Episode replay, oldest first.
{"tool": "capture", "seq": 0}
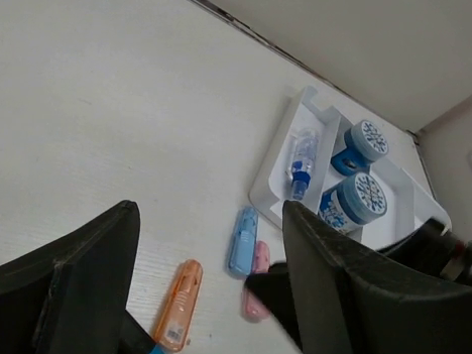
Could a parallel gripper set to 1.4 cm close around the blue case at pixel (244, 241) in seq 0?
no

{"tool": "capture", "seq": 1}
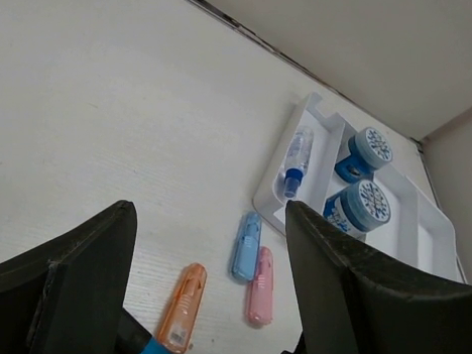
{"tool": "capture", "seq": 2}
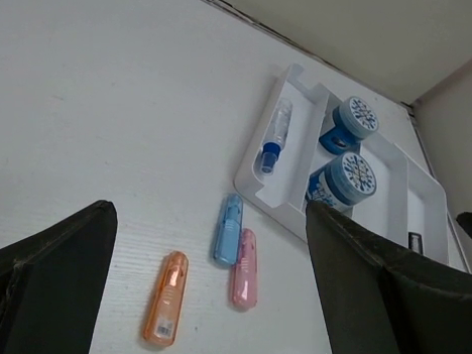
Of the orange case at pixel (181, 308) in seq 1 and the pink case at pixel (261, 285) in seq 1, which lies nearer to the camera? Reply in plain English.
The orange case is closest.

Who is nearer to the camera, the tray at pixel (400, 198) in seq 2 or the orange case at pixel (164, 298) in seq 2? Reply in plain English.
The orange case sits closer.

